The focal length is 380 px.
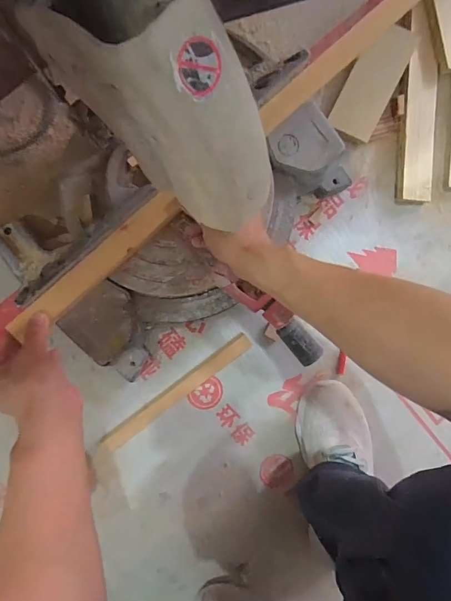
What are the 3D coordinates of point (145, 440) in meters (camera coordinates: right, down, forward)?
(-0.118, 0.207, 0.570)

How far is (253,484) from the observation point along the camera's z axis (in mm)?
593

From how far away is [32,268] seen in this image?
19.18 inches

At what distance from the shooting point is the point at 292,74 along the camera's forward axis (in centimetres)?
45.1

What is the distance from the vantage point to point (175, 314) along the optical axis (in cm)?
52.1

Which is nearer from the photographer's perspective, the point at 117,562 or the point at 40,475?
the point at 40,475

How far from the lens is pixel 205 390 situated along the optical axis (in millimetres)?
574

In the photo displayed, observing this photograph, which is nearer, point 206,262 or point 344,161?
point 206,262

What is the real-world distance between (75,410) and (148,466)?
0.839ft

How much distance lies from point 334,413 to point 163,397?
0.821 feet

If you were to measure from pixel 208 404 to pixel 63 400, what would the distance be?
25.5 cm

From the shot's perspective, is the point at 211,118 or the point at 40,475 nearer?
the point at 211,118

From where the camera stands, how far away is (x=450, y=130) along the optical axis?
57.6 centimetres

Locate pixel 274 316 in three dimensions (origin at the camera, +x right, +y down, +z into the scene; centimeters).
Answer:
(6.3, 2.1, 50.1)

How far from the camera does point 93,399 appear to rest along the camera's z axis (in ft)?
1.819

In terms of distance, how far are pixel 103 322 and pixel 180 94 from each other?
37.0 cm

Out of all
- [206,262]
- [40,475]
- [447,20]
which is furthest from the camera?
[447,20]

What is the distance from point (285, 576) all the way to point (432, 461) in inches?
11.65

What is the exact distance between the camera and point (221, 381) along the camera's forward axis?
22.67 inches

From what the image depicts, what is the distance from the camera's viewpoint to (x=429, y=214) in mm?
596

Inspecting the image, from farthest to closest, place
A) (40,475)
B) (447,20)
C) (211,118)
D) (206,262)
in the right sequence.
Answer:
(447,20)
(206,262)
(40,475)
(211,118)

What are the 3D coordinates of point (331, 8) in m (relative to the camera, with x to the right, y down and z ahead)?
(0.151, -0.416, 0.547)

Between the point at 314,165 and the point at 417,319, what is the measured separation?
30.6 cm
